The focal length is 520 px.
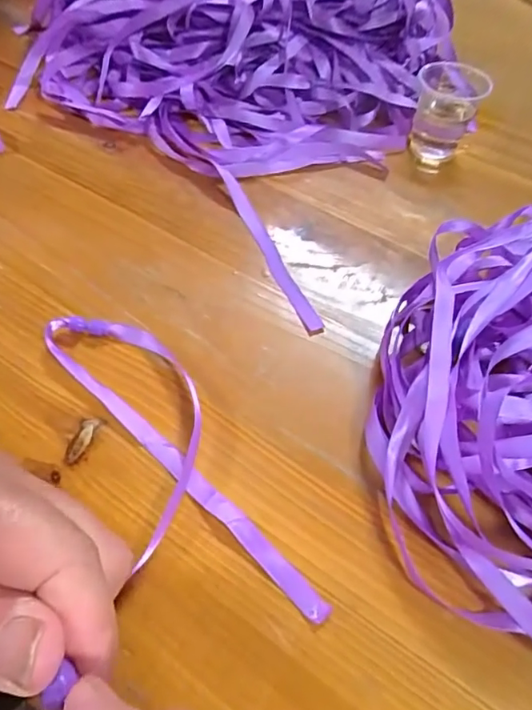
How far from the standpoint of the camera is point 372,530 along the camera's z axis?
23.5 centimetres

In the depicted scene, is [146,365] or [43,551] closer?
[43,551]

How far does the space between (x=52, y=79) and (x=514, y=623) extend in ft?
1.556

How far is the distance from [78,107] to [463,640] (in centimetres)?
42.9

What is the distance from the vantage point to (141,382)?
0.273 metres

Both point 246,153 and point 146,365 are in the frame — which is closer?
point 146,365

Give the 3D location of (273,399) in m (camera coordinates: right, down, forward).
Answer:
(0.004, 0.023, 0.270)

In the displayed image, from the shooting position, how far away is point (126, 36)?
16.25 inches

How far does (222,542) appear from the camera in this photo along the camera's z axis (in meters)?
0.228

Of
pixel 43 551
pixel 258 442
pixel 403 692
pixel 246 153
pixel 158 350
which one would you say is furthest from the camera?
pixel 246 153

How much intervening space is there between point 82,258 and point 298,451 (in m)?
0.183

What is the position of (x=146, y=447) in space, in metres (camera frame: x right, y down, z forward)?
(-0.058, 0.044, 0.252)

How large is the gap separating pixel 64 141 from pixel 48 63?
85 millimetres

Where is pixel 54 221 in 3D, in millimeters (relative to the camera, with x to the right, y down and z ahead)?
(-139, -87, 342)

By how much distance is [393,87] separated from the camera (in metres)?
0.408

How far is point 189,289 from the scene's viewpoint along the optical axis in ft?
1.029

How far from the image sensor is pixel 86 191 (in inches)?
14.17

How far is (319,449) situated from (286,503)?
0.102 feet

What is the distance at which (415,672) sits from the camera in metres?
0.202

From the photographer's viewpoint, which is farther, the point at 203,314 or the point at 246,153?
the point at 246,153

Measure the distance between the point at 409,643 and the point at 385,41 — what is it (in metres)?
0.430

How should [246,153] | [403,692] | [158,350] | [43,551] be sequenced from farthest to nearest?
[246,153]
[158,350]
[403,692]
[43,551]

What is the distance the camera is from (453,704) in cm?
19.8
